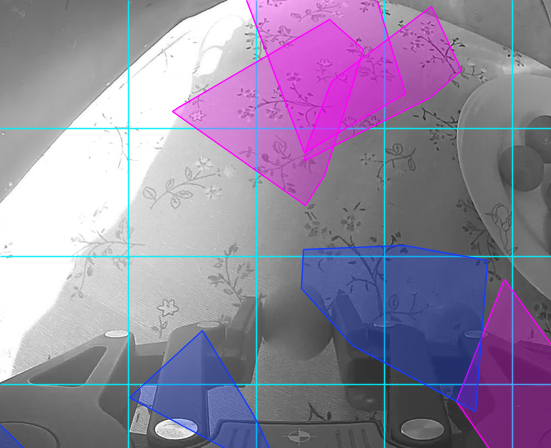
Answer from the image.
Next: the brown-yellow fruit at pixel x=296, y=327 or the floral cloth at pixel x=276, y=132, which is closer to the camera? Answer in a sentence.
Between the brown-yellow fruit at pixel x=296, y=327 and the floral cloth at pixel x=276, y=132, the one more in the foreground is the brown-yellow fruit.
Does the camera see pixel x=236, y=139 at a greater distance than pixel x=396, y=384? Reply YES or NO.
YES
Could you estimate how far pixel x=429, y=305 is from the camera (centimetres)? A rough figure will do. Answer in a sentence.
From where the picture was taken, pixel x=429, y=305 is about 19 centimeters away.
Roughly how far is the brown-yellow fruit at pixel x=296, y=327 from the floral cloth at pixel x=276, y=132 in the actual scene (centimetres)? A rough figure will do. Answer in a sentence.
The Euclidean distance from the brown-yellow fruit at pixel x=296, y=327 to the floral cloth at pixel x=276, y=132 measures 15 centimeters.
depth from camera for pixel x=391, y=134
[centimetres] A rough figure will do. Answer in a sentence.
Seen from the camera, pixel x=391, y=134 lies at a depth of 25 centimeters.
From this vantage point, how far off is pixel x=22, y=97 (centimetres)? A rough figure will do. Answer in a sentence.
From where the picture was taken, pixel x=22, y=97 is about 22 centimeters away.
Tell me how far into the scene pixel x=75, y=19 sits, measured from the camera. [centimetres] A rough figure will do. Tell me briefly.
In camera coordinates, pixel x=75, y=19 has a depth of 22 centimeters.
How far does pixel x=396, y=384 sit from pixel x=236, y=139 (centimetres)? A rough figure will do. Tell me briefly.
The estimated distance from pixel x=396, y=384 to pixel x=236, y=139 is 20 centimeters.
